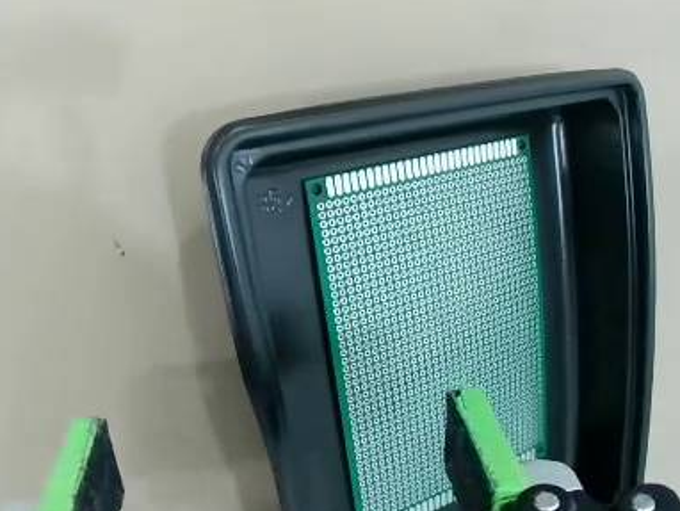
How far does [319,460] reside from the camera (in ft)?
0.594

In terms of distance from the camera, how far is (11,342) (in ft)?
0.458

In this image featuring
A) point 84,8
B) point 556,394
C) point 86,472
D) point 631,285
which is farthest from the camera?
point 556,394

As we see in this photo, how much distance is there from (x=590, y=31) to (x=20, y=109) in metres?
0.185

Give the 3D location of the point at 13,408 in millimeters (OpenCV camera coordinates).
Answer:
(-80, 39, 142)

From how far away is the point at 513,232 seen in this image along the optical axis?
200 millimetres

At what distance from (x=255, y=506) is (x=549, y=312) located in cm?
11.5

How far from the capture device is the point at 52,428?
14.7 centimetres

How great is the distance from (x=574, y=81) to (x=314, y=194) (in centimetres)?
7.9

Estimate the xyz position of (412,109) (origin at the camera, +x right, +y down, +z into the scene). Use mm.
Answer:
(17, -33, 145)

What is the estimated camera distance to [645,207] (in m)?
0.188

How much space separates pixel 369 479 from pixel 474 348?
0.053 metres

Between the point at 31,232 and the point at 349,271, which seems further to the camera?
the point at 349,271

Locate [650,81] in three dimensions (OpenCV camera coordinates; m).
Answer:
(0.123, -0.066, 0.226)

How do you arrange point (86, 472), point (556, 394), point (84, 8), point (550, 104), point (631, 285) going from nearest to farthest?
1. point (86, 472)
2. point (84, 8)
3. point (550, 104)
4. point (631, 285)
5. point (556, 394)

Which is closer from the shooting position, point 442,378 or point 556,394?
point 442,378

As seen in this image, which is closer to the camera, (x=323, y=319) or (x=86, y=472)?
(x=86, y=472)

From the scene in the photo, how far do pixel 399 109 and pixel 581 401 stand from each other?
13.9 centimetres

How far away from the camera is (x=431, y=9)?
6.97 inches

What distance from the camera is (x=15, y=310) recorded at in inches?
5.47

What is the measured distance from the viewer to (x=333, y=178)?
16.9 centimetres

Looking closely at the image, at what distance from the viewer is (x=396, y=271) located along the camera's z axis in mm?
182

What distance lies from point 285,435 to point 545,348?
0.362 feet
